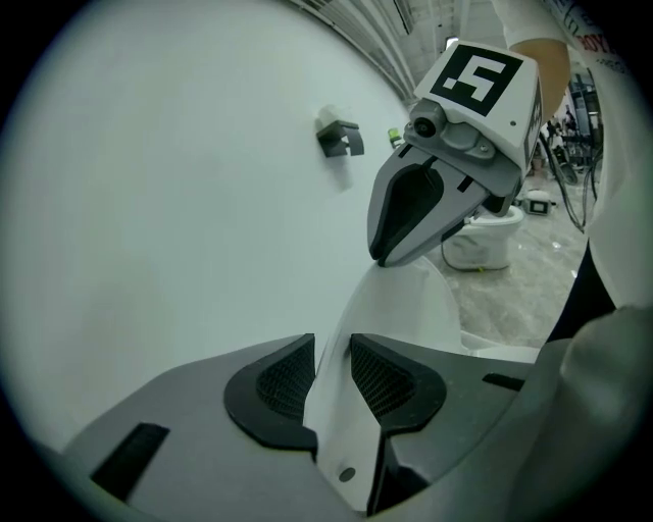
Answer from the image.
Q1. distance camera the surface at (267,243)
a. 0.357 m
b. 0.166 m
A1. a. 0.357 m

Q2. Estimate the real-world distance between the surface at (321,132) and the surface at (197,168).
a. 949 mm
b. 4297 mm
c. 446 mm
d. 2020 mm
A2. c. 446 mm

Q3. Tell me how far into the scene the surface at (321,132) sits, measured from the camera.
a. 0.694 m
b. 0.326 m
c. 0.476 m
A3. c. 0.476 m

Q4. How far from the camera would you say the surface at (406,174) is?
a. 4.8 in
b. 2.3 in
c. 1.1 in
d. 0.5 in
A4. a. 4.8 in

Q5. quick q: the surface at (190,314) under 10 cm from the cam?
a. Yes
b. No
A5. b. No

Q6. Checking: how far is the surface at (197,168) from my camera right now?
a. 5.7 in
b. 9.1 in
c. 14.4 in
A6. b. 9.1 in

